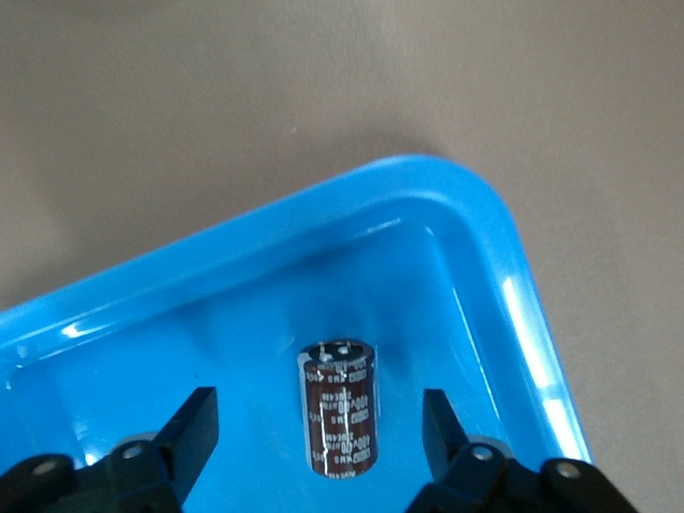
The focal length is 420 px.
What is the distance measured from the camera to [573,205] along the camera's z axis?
0.160 m

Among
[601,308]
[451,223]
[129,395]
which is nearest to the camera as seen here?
[451,223]

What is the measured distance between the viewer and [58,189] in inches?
7.17

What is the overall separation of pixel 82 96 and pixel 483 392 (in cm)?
21.1

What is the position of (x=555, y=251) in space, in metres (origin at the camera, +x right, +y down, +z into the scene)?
(0.083, -0.004, 0.164)

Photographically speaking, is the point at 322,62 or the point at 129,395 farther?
the point at 129,395

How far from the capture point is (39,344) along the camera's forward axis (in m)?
0.172

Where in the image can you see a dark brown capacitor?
(340,406)

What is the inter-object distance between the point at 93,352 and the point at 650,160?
0.247m

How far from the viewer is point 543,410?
0.469ft

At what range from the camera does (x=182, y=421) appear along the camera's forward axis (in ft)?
0.417

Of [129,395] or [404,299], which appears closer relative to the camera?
[404,299]

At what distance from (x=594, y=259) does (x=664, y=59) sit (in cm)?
7.5

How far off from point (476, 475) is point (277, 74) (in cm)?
15.4

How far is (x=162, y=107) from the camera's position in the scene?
0.561 feet

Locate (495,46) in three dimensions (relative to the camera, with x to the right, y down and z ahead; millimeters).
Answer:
(56, -80, 154)

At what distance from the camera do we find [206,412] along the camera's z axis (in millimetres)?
143

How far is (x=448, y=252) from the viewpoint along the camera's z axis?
6.42 inches
